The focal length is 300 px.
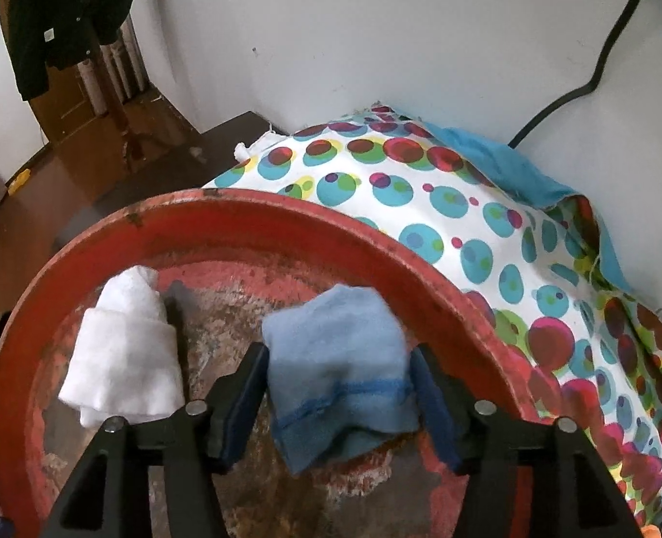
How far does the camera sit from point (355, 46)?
266 millimetres

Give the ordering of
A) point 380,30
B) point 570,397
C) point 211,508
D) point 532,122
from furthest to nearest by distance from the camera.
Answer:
point 380,30, point 532,122, point 570,397, point 211,508

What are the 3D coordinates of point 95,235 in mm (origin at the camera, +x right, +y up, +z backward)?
(-152, 22, -149)

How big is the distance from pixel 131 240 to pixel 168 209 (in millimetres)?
38

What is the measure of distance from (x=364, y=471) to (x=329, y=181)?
0.16 m

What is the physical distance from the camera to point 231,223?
0.17 m

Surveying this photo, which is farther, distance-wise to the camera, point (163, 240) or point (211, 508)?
point (163, 240)

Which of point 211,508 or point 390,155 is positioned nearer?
point 211,508

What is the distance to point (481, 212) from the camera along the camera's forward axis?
0.17 metres

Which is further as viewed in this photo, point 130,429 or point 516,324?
point 516,324

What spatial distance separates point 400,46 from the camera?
0.741 feet

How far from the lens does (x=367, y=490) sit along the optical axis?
113 millimetres

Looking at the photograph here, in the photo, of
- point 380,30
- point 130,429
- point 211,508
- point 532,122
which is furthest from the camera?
point 380,30

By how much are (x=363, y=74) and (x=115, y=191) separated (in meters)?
0.48

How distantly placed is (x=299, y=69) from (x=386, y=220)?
1.128 feet

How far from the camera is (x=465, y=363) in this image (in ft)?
0.40

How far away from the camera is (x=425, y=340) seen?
5.59 inches

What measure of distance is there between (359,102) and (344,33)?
91mm

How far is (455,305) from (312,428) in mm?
78

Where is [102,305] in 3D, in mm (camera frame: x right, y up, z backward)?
(-114, -18, -117)

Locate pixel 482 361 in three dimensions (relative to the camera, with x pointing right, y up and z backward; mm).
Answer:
(65, -39, -112)

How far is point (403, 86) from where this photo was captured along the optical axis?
0.26 metres

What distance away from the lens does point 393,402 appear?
0.11m
